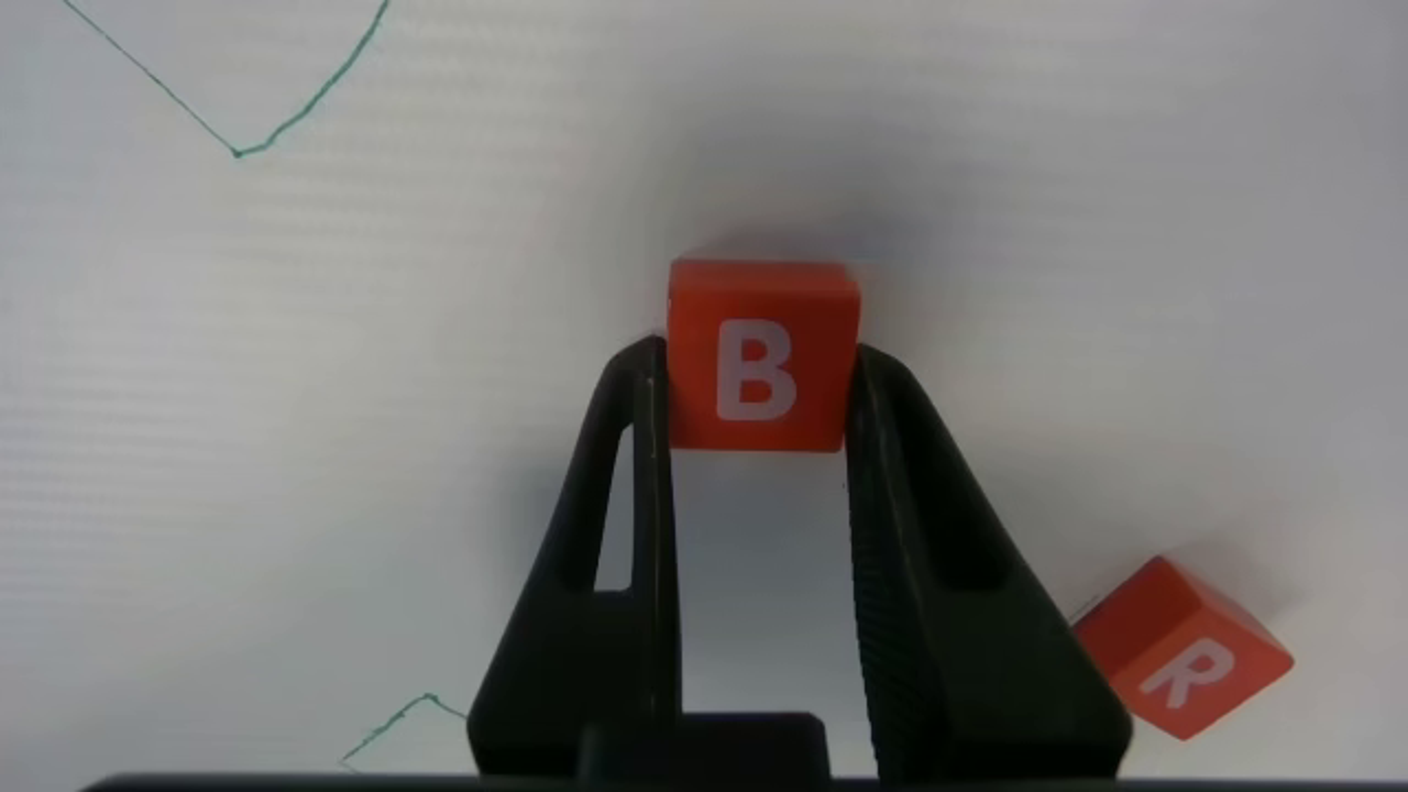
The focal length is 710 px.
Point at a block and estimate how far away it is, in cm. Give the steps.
Location: (764, 315)
Edge pixels: (667, 353), (854, 358)
Size in the image = sqrt((854 - 667)^2 + (358 - 353)^2) = 187 px
Real size ≈ 2.9 cm
Depth = focal length * real size / size in the image = 710 * 2.9 / 187 = 11.0 cm
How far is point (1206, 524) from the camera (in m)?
0.148
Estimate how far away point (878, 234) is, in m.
0.121
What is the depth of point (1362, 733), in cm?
17.7
